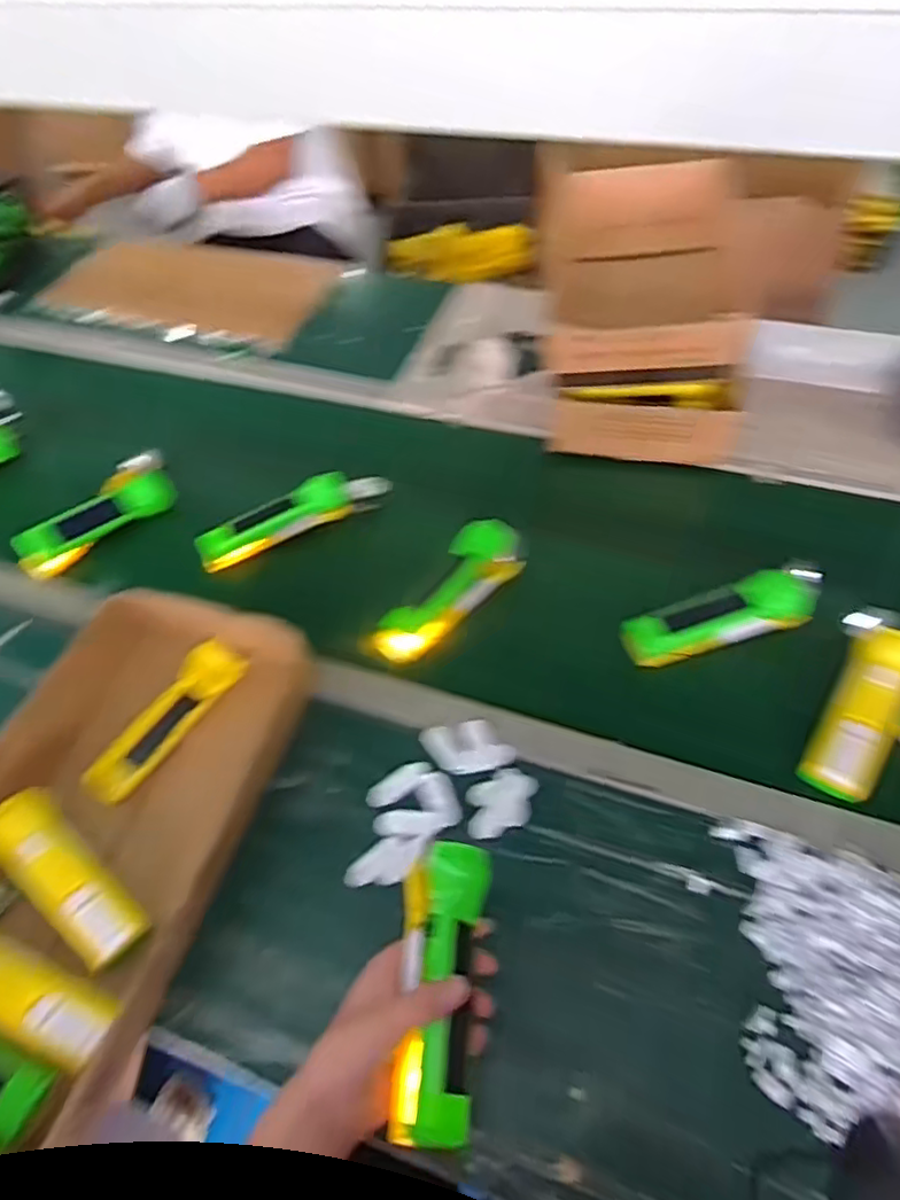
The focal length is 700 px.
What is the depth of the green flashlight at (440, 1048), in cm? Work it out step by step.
Edge pixels: (450, 841), (425, 1150)
Physical size ≈ 19.6 cm
Apparent size = √((450 - 425)² + (1150 - 841)²) = 310 px
Depth = focal length · physical size / apparent size = 700 · 19.6 / 310 = 44.3 cm
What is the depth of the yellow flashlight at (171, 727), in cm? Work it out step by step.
Edge pixels: (230, 649), (93, 796)
Physical size ≈ 18.7 cm
Apparent size = √((230 - 93)² + (796 - 649)²) = 201 px
Depth = focal length · physical size / apparent size = 700 · 18.7 / 201 = 65.1 cm
